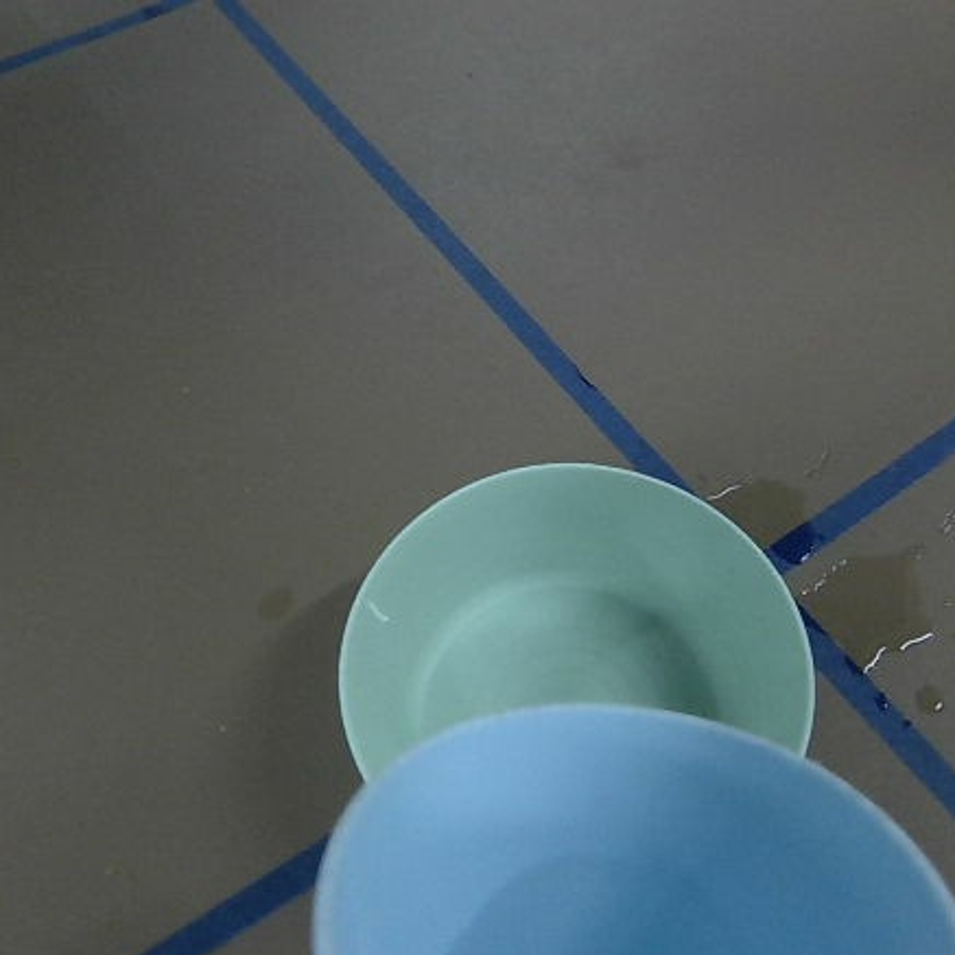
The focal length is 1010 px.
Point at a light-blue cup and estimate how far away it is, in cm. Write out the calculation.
Location: (562, 875)
Edge pixels: (320, 877), (938, 877)
Apparent span = 938 - 320 = 618 px
Physical span ≈ 9.5 cm
Distance = focal length · physical span / apparent span = 1010 · 9.5 / 618 = 15.5 cm
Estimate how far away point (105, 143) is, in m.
0.433
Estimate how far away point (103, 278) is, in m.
0.392
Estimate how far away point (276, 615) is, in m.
0.315
